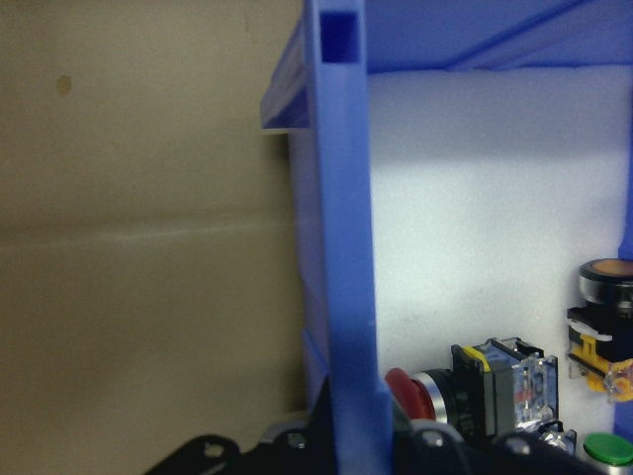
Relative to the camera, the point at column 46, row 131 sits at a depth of 22.8 cm.
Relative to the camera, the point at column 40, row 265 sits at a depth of 23.7 cm.
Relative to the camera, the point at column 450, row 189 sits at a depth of 21.9 cm.
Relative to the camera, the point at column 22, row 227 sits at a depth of 23.3 cm.
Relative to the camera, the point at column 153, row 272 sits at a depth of 24.6 cm.
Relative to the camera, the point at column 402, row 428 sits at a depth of 12.4 cm.
